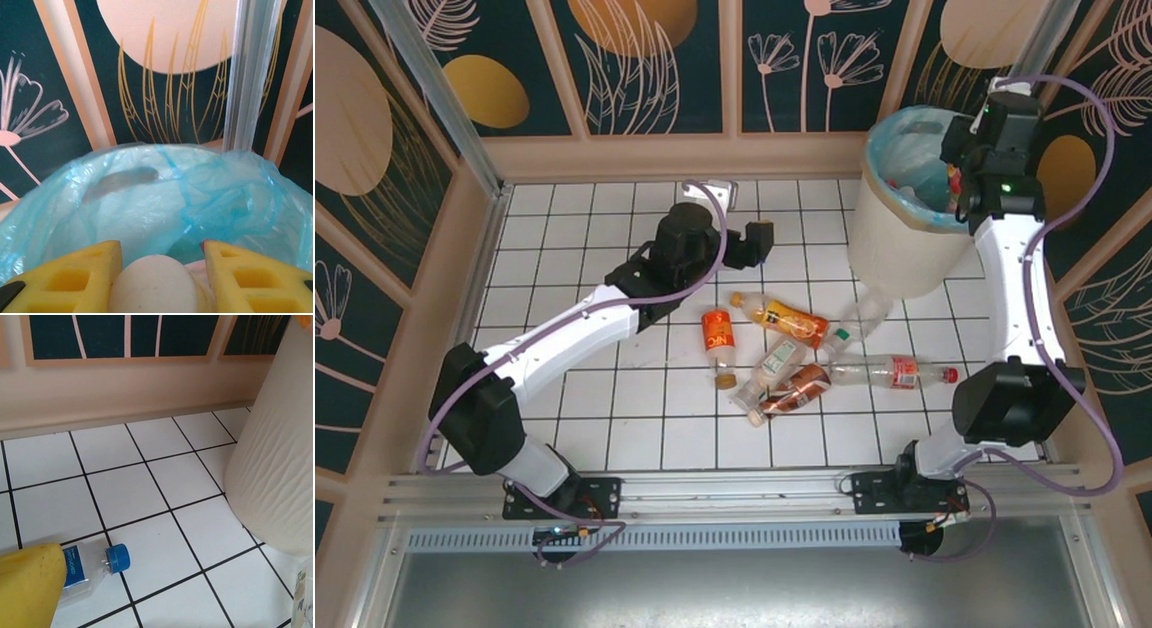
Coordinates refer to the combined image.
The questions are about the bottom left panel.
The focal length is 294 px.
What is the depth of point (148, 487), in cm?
46.1
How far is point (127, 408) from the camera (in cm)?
58.0
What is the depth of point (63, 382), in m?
0.47
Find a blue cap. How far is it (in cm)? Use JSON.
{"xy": [118, 558], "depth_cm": 33.2}
